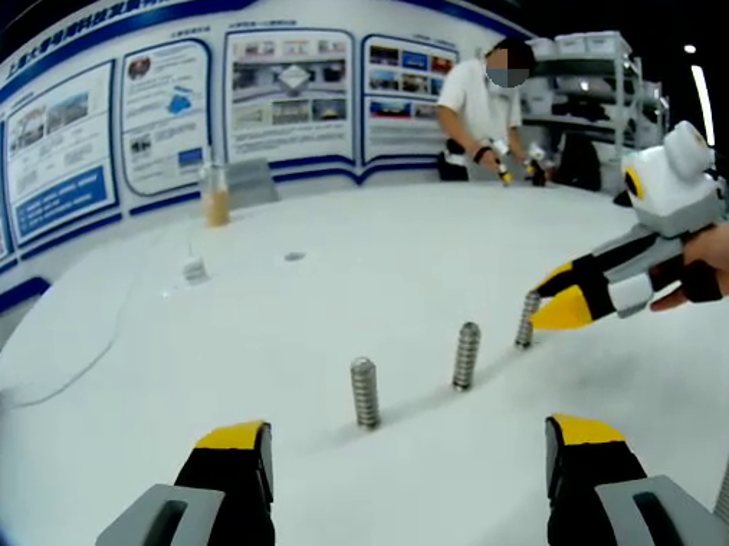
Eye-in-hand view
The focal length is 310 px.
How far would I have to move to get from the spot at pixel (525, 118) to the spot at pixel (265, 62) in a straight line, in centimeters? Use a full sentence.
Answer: distance from the spot at pixel (525, 118) to the spot at pixel (265, 62) is roughly 209.6 cm
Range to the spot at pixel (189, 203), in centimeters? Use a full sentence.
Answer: The spot at pixel (189, 203) has a depth from the camera of 184.4 cm.
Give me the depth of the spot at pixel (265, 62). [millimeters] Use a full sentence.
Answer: The distance between the lens and the spot at pixel (265, 62) is 1668 mm.
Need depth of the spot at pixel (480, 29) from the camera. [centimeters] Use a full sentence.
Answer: The distance from the camera to the spot at pixel (480, 29) is 215.1 cm.
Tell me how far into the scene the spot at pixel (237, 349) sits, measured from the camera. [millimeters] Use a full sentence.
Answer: The spot at pixel (237, 349) sits 283 mm from the camera.
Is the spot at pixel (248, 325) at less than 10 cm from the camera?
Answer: no
